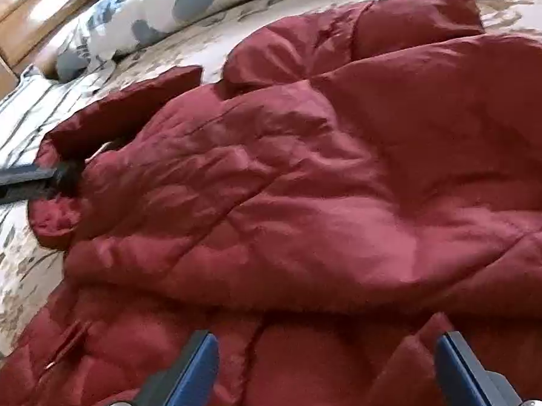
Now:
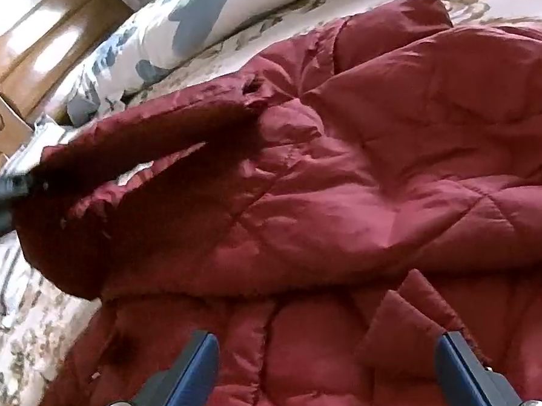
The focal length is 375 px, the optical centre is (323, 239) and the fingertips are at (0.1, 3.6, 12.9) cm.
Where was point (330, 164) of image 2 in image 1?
[342, 169]
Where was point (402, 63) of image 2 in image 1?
[437, 61]
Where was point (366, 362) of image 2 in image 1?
out of view
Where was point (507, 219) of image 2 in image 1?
out of view
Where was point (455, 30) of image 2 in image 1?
[501, 35]
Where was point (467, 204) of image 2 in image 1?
[506, 242]
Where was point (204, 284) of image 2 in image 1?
[181, 286]
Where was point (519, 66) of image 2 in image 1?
out of view
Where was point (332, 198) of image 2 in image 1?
[342, 211]
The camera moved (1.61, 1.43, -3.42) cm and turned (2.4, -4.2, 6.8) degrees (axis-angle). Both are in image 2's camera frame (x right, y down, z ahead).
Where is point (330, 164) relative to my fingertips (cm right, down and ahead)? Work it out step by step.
Match in image 1: (342, 169)
Lens distortion: small
Corrected for the turn = (342, 169) rotated by (-2.4, 4.2, -6.8) degrees = (362, 181)
Disparity in x = 362 - 330 = 32 px
Pixels from centre = 362 - 323 = 39 px
Depth = (focal length · move right - pixels from centre · move ahead) / disparity = (375 · 1.61 - 39 · (-3.42)) / 32 = (603.75 - (-133.38)) / 32 = 737.13 / 32 = 23.0 cm
Right of the camera = (x - centre x) · depth / focal length = (330 - 323) · 23.0 / 375 = 0.4 cm
Down from the camera = (y - centre y) · depth / focal length = (164 - 239) · 23.0 / 375 = -4.6 cm
From the fingertips = (right, down, depth) - fingertips = (0.4, -4.6, 23.0) - (0.1, 3.6, 12.9) = (0.3, -8.2, 10.1) cm
Between the fingers? no
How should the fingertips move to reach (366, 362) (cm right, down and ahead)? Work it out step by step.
Match in image 1: out of view, so can't triangulate
Depth by eye ≈ 16.3 cm
Right of the camera ≈ 1.9 cm
Down from the camera ≈ 5.6 cm
From the fingertips = (right, down, depth) - fingertips = (1.9, 5.6, 16.3) - (0.1, 3.6, 12.9) = (1.8, 2.0, 3.4) cm
Between the fingers? no
